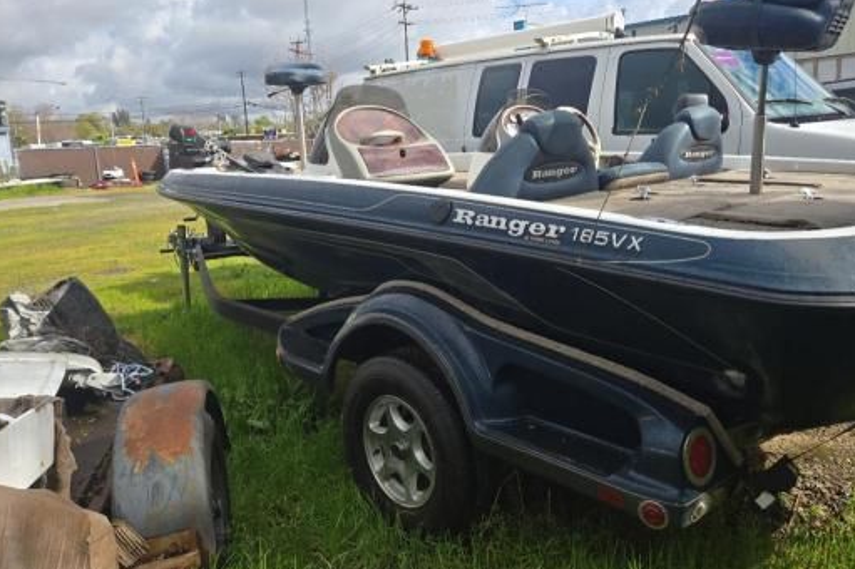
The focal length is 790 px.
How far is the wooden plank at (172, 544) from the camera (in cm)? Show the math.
Opposite edges: (145, 546), (199, 543)
True size ~ 16.2 cm
Size in the image = sqrt((199 - 145)**2 + (546 - 543)**2) = 54 px
Distance = focal length * true size / size in the image = 790 * 16.2 / 54 = 237.0 cm
